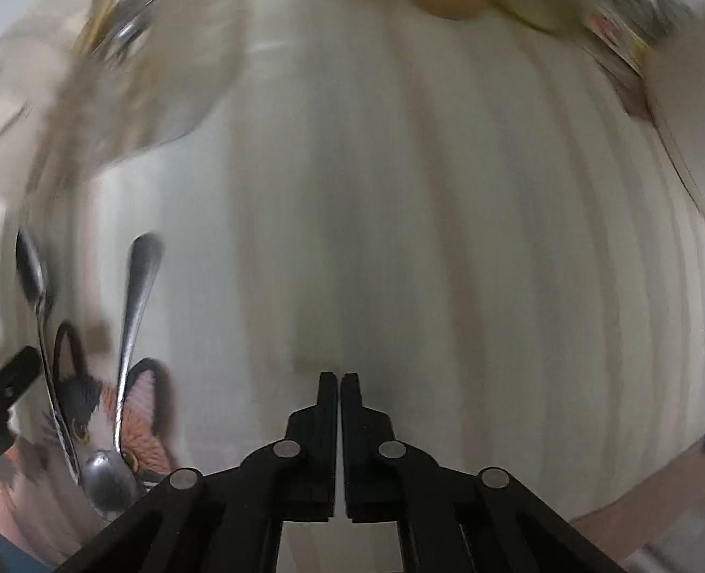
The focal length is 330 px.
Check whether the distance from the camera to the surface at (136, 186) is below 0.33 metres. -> Yes
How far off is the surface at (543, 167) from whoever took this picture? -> Approximately 0.135 metres
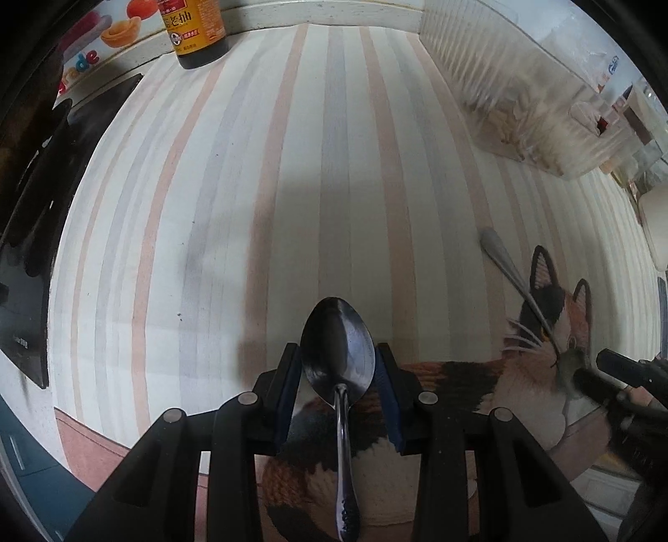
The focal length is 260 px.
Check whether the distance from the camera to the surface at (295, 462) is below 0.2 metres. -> Yes
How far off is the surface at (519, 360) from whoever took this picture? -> Approximately 0.129 metres
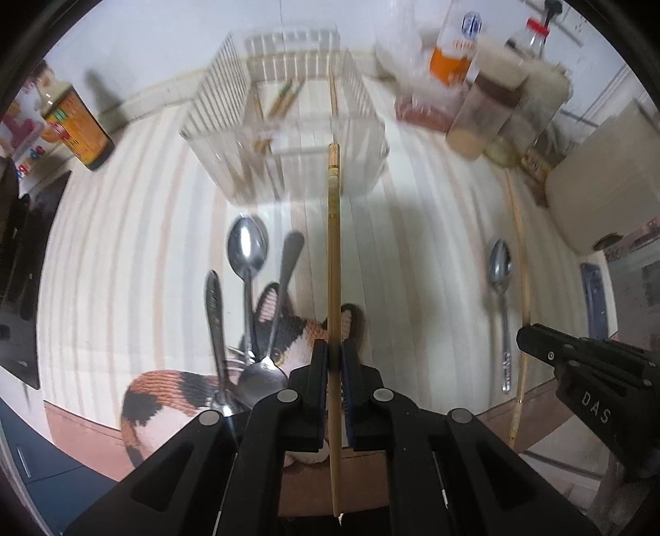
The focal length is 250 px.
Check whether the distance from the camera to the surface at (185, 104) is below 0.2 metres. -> No
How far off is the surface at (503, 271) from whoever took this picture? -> Approximately 0.219 metres
